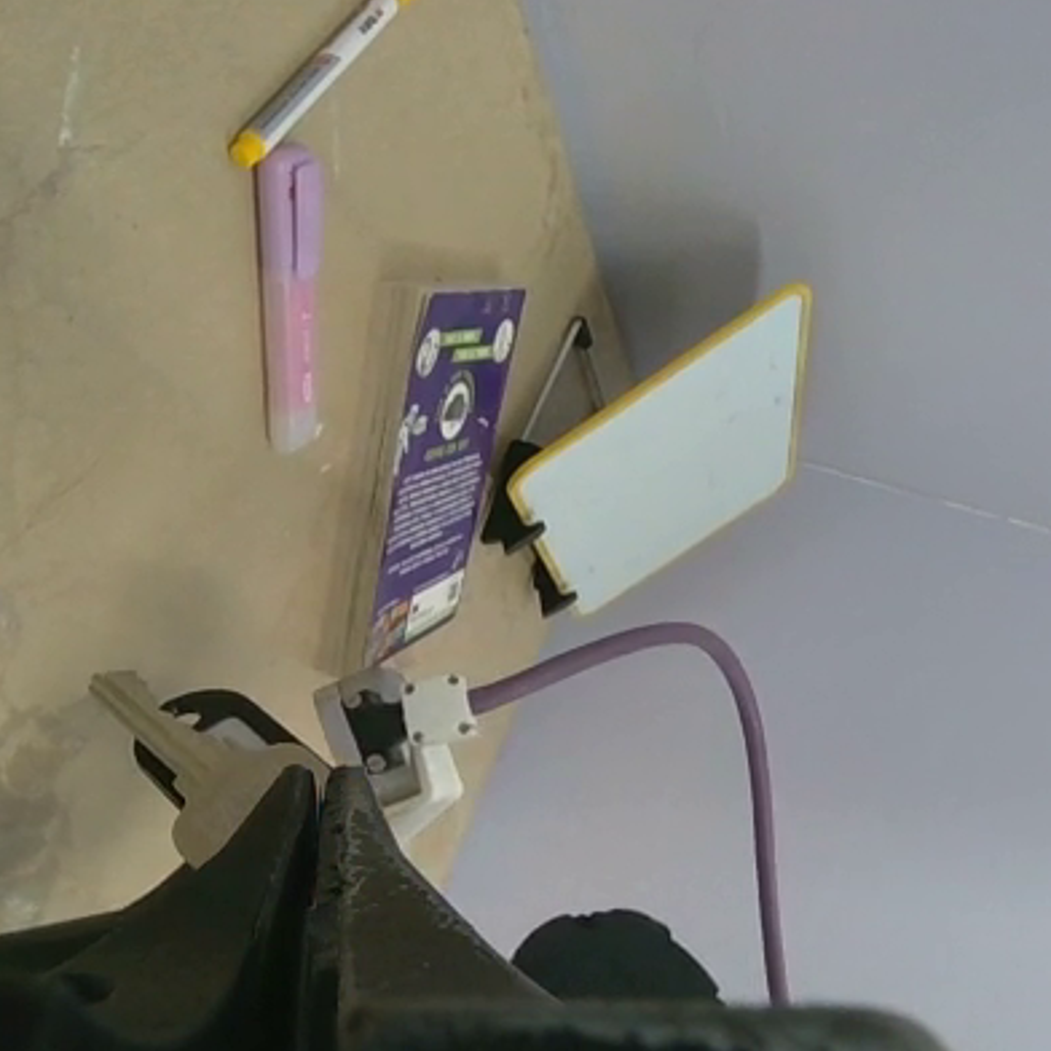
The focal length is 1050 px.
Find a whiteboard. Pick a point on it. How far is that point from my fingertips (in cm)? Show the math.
Where the fingertips would meet: at (323, 791), depth ≈ 14.8 cm
Whiteboard: at (663, 470), depth ≈ 70.9 cm
Ahead = object depth - fingertip depth = 70.9 - 14.8 = 56.1 cm
Right of the fingertips ≈ 20.0 cm
Down from the fingertips ≈ -12.3 cm
Total distance = sqrt(ahead^2 + right^2 + down^2) = sqrt(56.1^2 + 20.0^2 + (-12.3)^2) = 60.8 cm
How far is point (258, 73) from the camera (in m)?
0.355
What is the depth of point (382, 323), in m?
0.474
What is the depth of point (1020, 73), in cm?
42.9
